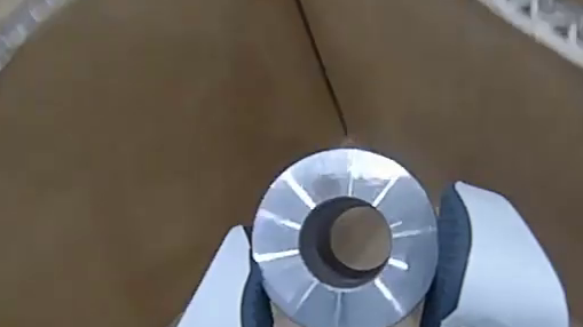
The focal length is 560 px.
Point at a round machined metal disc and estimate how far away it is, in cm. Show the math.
Pixel: (335, 293)
Edge pixels: (252, 242), (436, 242)
Span in the image = 436 − 252 = 184 px
Physical span ≈ 3.6 cm
Depth = focal length × physical span / span in the image = 560 × 3.6 / 184 = 11.0 cm
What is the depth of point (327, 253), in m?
0.118
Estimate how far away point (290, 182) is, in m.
0.111
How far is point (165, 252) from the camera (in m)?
0.202
